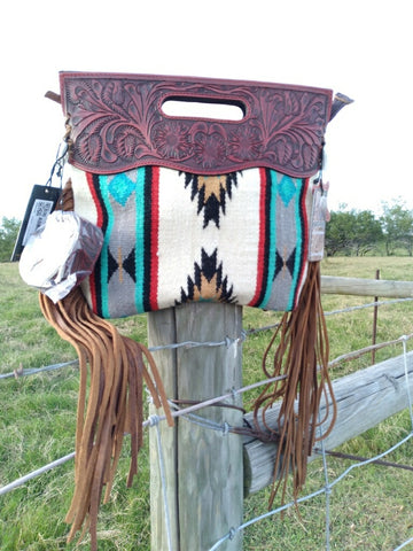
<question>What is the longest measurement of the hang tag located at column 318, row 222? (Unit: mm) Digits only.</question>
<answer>94</answer>
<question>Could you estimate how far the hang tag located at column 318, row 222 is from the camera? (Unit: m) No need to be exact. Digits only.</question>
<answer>0.64</answer>
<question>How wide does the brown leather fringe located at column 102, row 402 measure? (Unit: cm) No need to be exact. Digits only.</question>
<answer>8</answer>
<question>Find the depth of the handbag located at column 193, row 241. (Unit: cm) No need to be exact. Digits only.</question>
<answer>59</answer>
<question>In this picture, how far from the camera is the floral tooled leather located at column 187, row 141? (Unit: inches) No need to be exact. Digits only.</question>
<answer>23</answer>
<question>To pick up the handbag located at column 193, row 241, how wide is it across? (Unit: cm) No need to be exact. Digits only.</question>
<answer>28</answer>
